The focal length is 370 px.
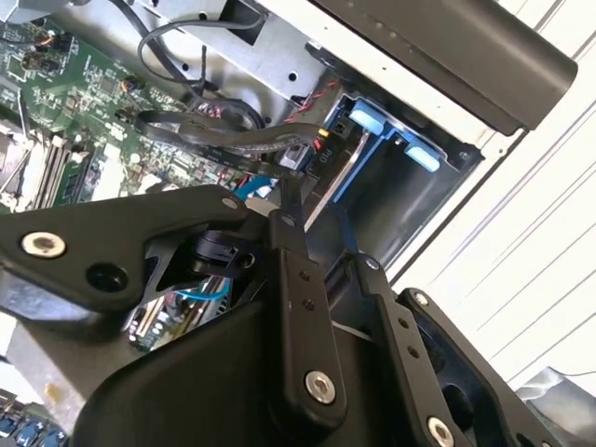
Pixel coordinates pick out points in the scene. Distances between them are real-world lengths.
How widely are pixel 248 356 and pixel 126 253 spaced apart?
0.032 m

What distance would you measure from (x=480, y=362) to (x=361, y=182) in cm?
22.9

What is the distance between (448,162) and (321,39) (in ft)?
0.271

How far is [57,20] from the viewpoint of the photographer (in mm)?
304

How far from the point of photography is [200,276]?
0.105 m

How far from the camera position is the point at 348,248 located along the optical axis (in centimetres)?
12.7

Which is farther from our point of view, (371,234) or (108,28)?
(108,28)

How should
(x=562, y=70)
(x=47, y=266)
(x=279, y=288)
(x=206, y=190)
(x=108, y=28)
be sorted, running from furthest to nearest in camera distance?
(x=108, y=28) → (x=562, y=70) → (x=206, y=190) → (x=279, y=288) → (x=47, y=266)

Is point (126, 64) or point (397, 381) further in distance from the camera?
point (126, 64)

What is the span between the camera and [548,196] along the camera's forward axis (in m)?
0.325

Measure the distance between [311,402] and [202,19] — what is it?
21.9cm

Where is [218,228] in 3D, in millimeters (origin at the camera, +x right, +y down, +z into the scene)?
(-22, 2, 103)

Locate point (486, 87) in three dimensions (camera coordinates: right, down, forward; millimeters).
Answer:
(75, -53, 145)

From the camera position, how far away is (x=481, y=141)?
0.155 meters

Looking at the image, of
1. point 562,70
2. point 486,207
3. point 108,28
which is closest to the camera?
point 562,70

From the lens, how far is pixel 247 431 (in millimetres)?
60

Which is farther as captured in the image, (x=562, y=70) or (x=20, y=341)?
(x=562, y=70)

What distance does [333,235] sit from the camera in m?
0.138

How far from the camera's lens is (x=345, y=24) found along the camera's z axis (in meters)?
0.143

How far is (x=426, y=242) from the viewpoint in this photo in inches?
7.16

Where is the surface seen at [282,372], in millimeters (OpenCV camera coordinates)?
(-3, 27, 65)

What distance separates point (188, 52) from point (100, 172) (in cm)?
13.9

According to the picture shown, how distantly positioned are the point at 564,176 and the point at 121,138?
0.391 m
